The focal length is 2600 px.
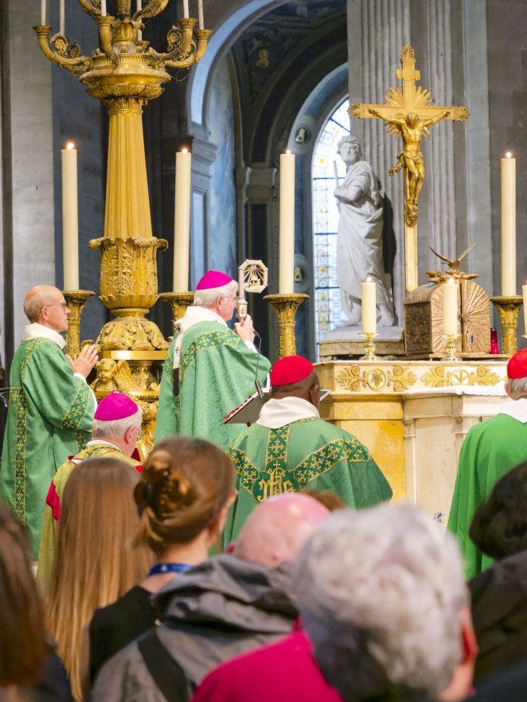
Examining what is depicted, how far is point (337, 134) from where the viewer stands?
46.9m

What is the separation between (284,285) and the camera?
35.5 feet

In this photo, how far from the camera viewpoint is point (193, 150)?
3950 cm

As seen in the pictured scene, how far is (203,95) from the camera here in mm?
40218

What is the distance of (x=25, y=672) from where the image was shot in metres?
3.27

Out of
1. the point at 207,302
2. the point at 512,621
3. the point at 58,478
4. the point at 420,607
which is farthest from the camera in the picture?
the point at 207,302

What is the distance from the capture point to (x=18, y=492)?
1227 cm

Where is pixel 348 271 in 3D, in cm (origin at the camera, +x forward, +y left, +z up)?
(2292, -75, 70)

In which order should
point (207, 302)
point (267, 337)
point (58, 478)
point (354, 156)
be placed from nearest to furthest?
point (58, 478)
point (207, 302)
point (354, 156)
point (267, 337)

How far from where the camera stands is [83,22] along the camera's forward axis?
1079 inches

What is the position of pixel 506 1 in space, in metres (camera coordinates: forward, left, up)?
(24.01, -2.24, 3.23)

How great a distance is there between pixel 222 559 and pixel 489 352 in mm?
11591

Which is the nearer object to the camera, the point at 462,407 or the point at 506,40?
the point at 462,407

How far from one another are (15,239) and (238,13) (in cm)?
1362

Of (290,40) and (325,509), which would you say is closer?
(325,509)

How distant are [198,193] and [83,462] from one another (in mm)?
34229

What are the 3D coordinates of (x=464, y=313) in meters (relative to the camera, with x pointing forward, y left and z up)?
(15.98, -1.23, 0.23)

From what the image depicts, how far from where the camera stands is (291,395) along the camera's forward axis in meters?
9.66

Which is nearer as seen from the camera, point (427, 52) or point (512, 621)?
point (512, 621)

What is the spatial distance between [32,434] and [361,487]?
3.01m

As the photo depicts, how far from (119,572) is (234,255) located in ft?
123

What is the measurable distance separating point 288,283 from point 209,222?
3009 centimetres

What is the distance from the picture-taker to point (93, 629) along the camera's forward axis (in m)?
5.19
